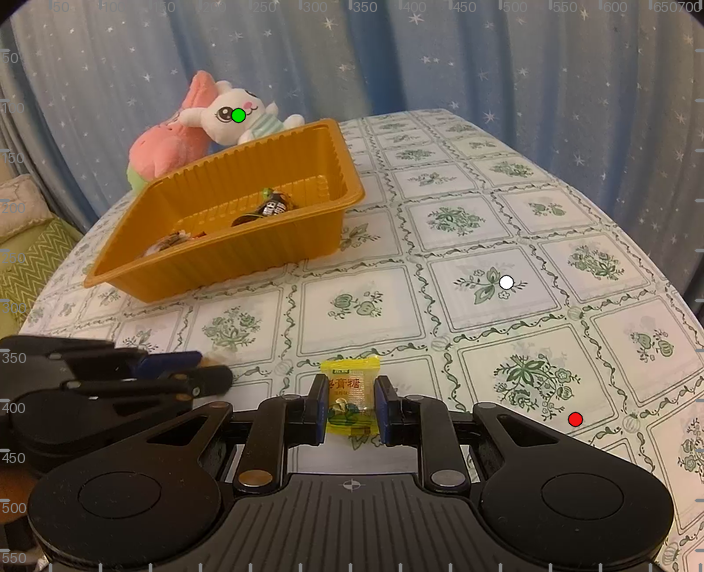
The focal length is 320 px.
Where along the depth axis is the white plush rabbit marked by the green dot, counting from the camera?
Approximately 429 mm.
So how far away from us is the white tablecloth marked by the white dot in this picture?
The camera is 223 mm from the white tablecloth marked by the white dot.
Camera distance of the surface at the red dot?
Approximately 142 mm.
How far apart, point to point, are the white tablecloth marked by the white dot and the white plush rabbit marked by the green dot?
The distance is about 450 mm.
